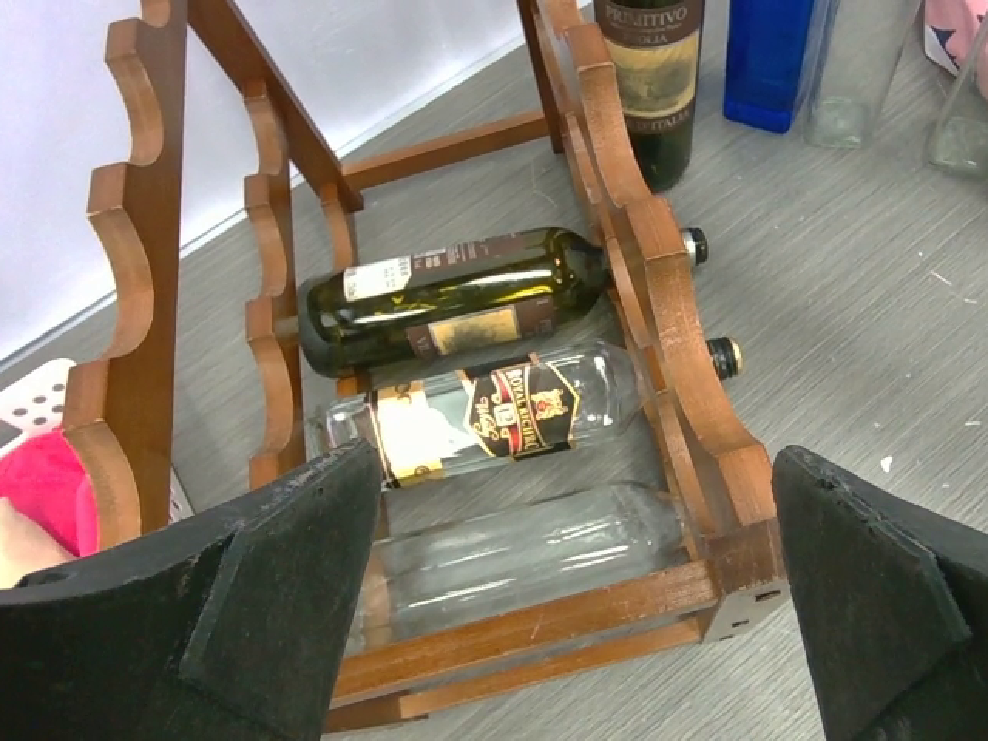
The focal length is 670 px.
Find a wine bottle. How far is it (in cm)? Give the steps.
Location: (487, 292)
Endpoints: (442, 249), (464, 350)
Apparent size = √((464 - 442)² + (350 - 249)²) = 103 px
Actual size ≈ 7.1 cm
Depth = focal length · actual size / apparent size = 670 · 7.1 / 103 = 46.2 cm
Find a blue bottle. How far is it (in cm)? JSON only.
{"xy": [755, 53], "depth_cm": 50.6}
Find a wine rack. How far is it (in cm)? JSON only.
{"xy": [697, 602], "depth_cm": 18.7}
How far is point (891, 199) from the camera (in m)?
0.523
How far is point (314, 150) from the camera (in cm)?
52.5
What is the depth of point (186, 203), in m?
0.589
